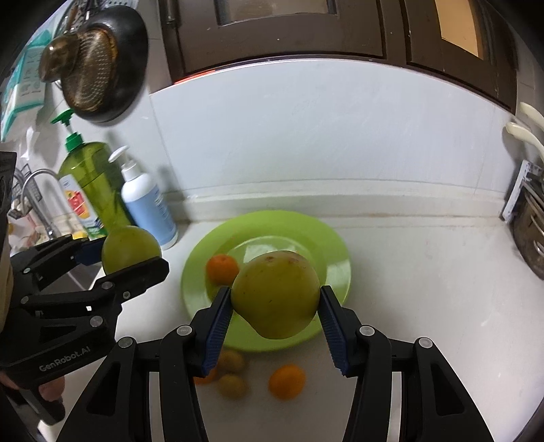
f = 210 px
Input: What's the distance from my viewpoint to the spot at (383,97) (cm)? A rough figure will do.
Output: That's 21 cm.
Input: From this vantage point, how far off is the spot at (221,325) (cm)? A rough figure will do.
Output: The depth is 9 cm.
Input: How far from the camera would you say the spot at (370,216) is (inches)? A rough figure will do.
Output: That's 13 in.
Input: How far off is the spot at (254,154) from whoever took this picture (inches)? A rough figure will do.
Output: Close to 12 in.
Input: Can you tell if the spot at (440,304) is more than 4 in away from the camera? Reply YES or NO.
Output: YES
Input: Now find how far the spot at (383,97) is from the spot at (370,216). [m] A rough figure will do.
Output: Best guess: 0.20 m.
